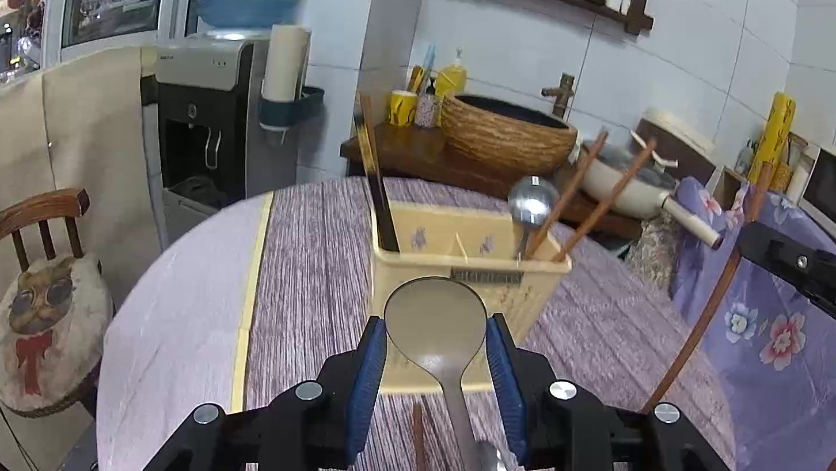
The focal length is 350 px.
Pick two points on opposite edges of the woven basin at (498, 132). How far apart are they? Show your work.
Physical size ~ 34.2 cm
Opposite edges: (441, 115), (568, 154)
Size in the image = sqrt((568 - 441)**2 + (154 - 115)**2) = 133 px
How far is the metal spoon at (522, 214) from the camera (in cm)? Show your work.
Physical size ~ 3.3 cm
Opposite edges: (508, 205), (541, 226)
Size in the image = sqrt((541 - 508)**2 + (226 - 205)**2) = 39 px
Depth = focal length * physical size / size in the image = 350 * 3.3 / 39 = 29.6 cm
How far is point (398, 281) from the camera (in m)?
0.22
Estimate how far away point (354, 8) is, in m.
0.74
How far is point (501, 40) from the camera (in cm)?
104.9
